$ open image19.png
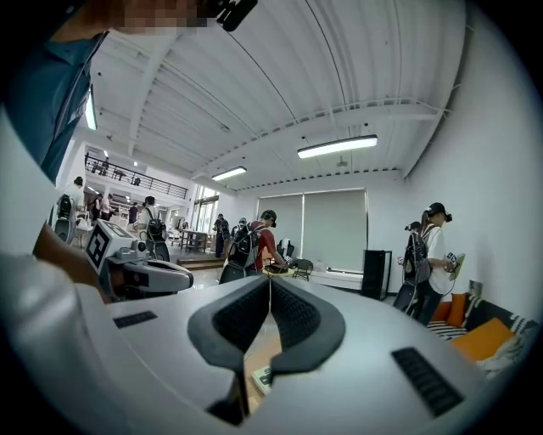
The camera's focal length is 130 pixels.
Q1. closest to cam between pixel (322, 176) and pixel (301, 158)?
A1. Pixel (301, 158)

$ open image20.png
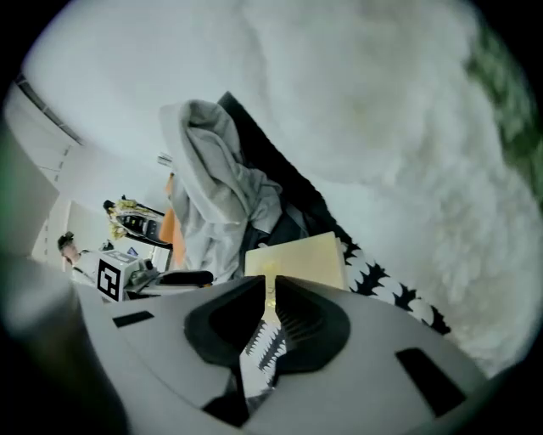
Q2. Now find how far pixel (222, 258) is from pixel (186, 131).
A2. Approx. 0.3 meters

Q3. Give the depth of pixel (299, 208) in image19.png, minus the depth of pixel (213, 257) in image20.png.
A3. 3.4 meters

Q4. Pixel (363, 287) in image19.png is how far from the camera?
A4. Approx. 2.0 meters

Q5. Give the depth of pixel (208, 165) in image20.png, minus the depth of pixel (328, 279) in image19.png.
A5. -2.5 meters

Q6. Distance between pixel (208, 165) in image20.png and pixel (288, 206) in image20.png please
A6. Approx. 0.2 meters

